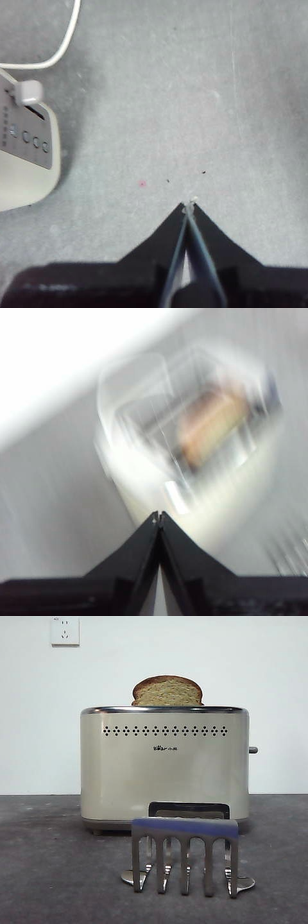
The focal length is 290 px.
Query: What distance along the pointing axis separates the jaws from the lever knob seen at (27, 92)?
A. 7.5 inches B. 2.2 inches C. 4.1 inches
Result: A. 7.5 inches
Query: Horizontal and vertical move so the jaws point at the lever knob seen at (27, 92)?
A. 6.7 inches right; 0.9 inches up B. 6.7 inches left; 0.9 inches up C. 6.7 inches right; 0.9 inches down D. 6.7 inches left; 0.9 inches down
Result: B. 6.7 inches left; 0.9 inches up
